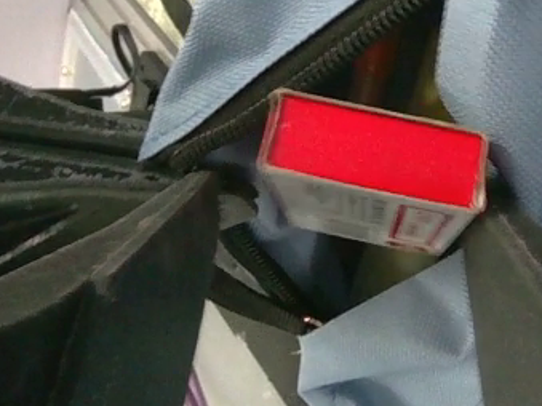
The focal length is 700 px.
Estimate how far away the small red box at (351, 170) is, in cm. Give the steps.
True size ≈ 4.0 cm
Endpoints: (259, 151), (485, 199)
Size in the image = sqrt((485 - 259)^2 + (199 - 151)^2) = 231 px
Depth = focal length * true size / size in the image = 700 * 4.0 / 231 = 12.1 cm
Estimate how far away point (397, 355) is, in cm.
18.6
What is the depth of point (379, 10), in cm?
12.5
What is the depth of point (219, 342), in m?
0.508
